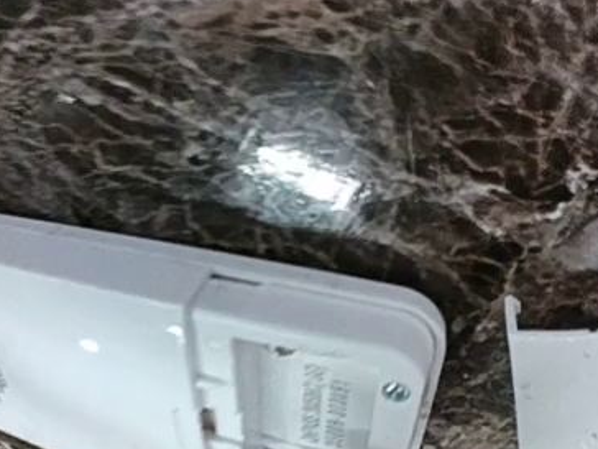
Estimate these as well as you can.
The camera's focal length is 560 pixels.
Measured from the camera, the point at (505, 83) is 6.4 centimeters away.
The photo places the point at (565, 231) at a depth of 7.0 centimeters.
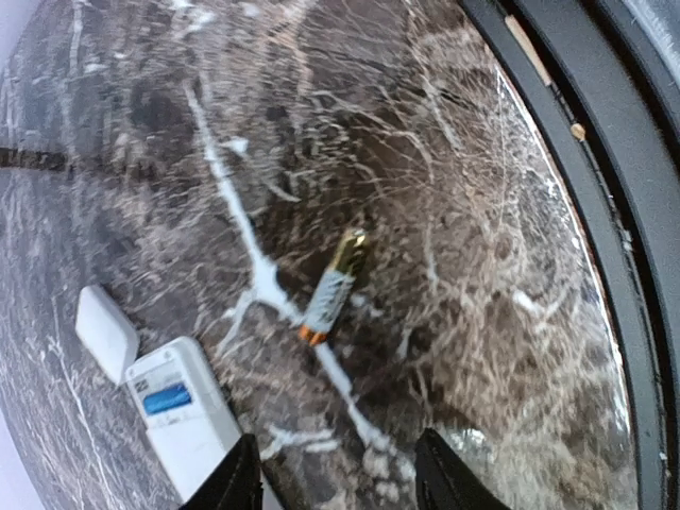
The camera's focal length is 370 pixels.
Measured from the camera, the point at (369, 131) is 11.9 centimeters away.
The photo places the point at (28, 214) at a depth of 24.3 centimeters.
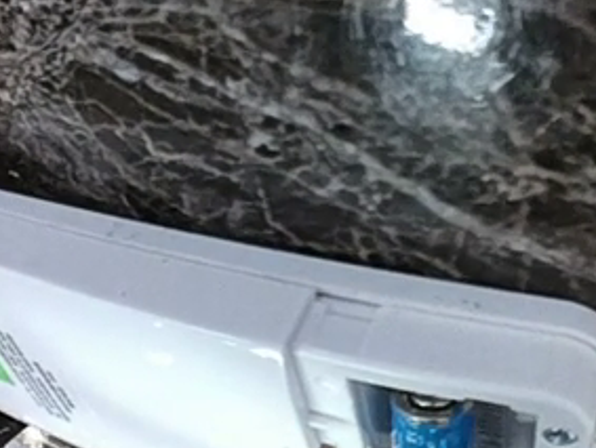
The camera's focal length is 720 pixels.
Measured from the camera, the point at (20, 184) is 11.5 centimeters away.
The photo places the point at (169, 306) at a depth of 8.6 centimeters.
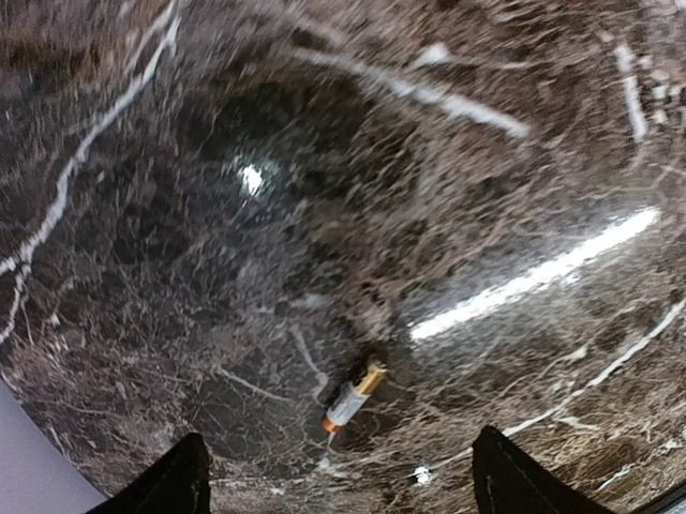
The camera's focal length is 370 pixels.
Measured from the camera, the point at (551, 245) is 12.4 centimeters away.
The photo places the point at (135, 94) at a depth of 12.0 centimeters.
